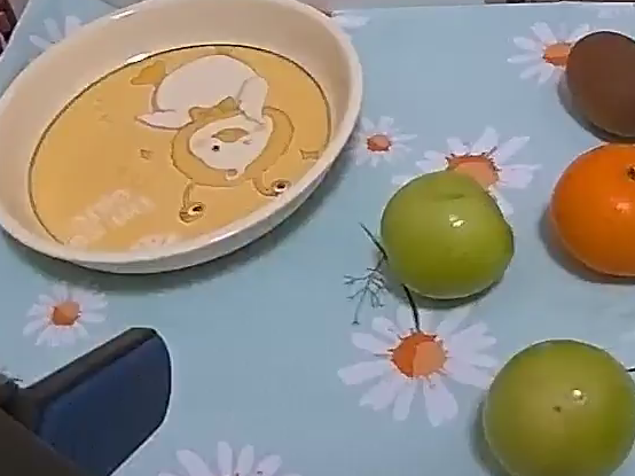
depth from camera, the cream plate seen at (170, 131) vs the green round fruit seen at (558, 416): farther
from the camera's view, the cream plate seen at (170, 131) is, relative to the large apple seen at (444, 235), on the left.
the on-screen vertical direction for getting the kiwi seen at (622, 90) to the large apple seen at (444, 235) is down
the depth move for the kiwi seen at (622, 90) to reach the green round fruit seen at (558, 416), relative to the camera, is closer
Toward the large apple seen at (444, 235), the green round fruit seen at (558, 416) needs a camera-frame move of 0.04 metres to the left, 0.05 metres up and 0.07 metres forward.
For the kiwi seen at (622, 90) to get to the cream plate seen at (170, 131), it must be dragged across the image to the left.
